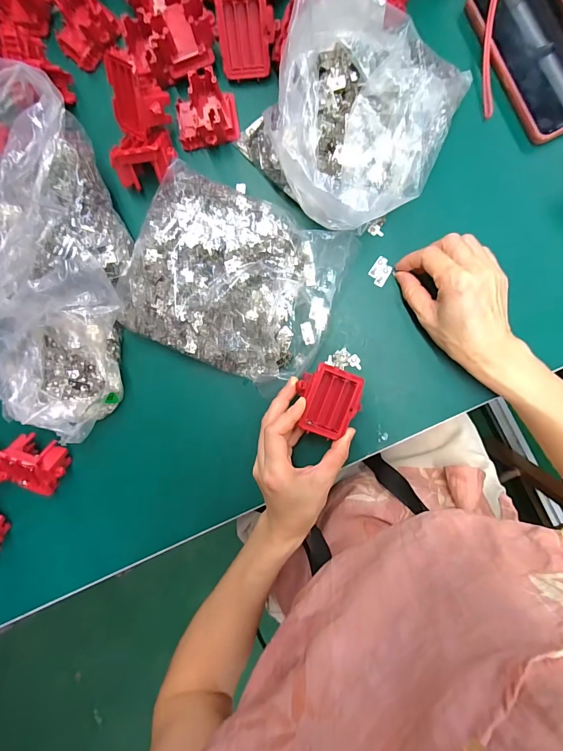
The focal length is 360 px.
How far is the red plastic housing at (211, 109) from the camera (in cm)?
37.8
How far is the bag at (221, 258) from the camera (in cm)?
36.8
